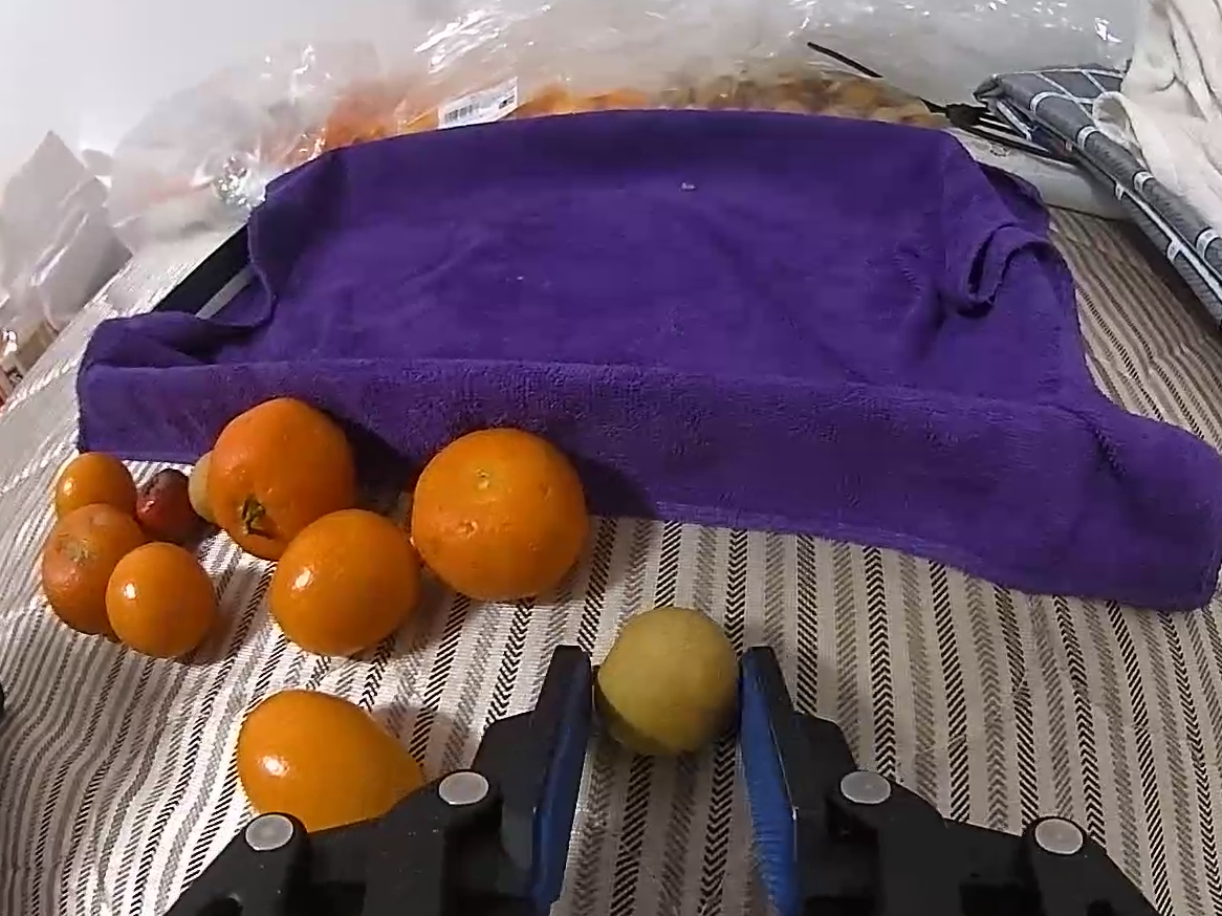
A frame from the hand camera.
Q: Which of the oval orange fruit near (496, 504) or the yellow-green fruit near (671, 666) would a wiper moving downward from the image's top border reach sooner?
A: The oval orange fruit
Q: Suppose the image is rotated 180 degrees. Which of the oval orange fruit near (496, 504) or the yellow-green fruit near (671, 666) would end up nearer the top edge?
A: The yellow-green fruit
